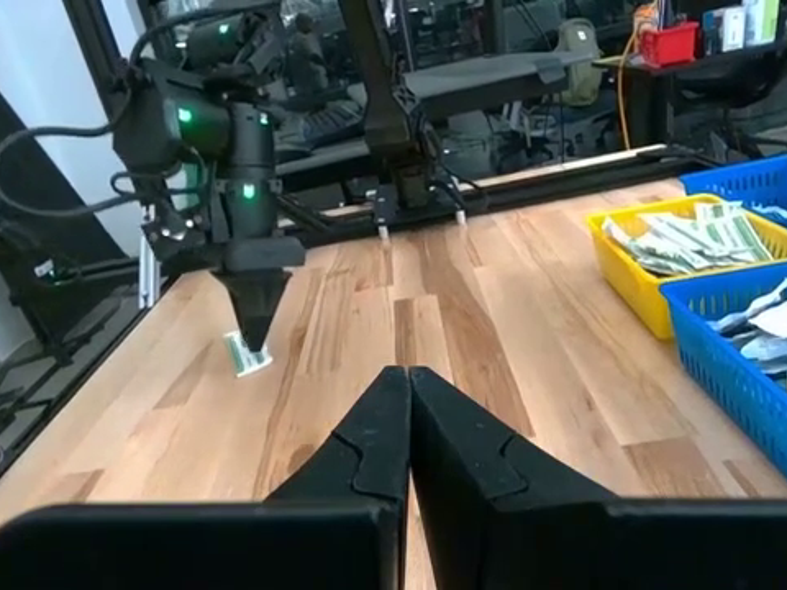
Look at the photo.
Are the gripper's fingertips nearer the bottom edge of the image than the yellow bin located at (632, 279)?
Yes.
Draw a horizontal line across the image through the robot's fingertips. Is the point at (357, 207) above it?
Yes.
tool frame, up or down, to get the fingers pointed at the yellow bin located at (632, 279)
For pointing at the yellow bin located at (632, 279), the required vertical shift in the tool frame is down.
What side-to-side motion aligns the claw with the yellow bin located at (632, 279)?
For the yellow bin located at (632, 279): 19.2 cm right.
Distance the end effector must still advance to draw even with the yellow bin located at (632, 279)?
28.4 cm or so.
